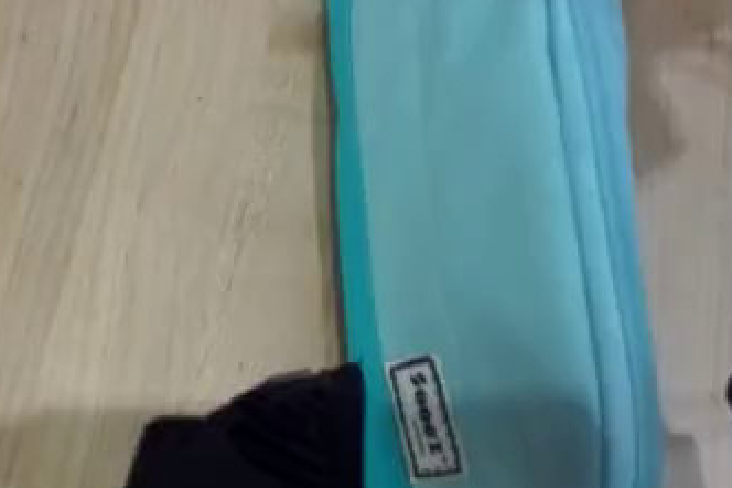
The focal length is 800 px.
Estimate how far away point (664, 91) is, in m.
0.305
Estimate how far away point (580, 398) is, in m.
0.185
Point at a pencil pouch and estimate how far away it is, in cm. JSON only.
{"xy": [499, 347], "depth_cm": 20.4}
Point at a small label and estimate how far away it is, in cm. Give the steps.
Position in the image: (415, 383)
Opposite edges: (410, 361), (438, 474)
Apparent size = sqrt((438 - 410)^2 + (474 - 361)^2) = 116 px
Real size ≈ 3.2 cm
Depth = focal length * real size / apparent size = 800 * 3.2 / 116 = 22.1 cm
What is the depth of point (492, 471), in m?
0.205
